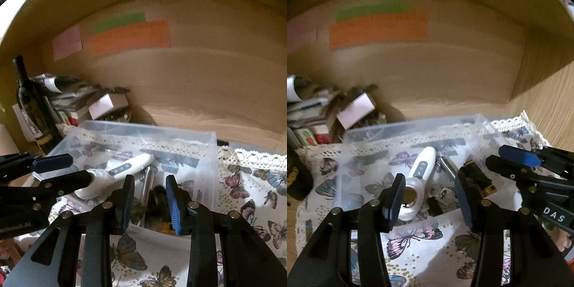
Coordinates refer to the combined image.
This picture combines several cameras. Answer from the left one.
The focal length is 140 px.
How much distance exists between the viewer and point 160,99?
0.306m

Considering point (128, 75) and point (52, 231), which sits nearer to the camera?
point (52, 231)

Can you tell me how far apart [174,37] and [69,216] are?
306 mm

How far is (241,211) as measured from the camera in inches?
5.82

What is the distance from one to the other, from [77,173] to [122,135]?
17.1cm

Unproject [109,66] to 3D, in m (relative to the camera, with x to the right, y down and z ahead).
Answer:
(-0.087, -0.192, 0.296)

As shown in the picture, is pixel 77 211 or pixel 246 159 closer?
pixel 77 211

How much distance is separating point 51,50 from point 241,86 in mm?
564

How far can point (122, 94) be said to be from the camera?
32.4 centimetres

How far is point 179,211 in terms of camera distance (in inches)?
2.82

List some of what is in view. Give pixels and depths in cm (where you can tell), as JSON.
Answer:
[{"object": "dark wine bottle", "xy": [31, 104]}, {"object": "clear plastic box", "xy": [152, 130]}, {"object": "metal rod", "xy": [147, 188], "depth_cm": 19.6}, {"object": "butterfly cloth", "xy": [263, 190]}]

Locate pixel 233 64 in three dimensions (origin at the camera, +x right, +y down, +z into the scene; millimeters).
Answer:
(172, -156, 187)

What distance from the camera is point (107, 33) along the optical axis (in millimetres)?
235

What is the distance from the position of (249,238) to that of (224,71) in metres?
0.273

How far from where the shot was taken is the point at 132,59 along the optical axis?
0.874 ft

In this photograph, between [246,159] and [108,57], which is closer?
[246,159]

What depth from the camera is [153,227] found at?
0.510 feet

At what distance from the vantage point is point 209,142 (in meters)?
0.200
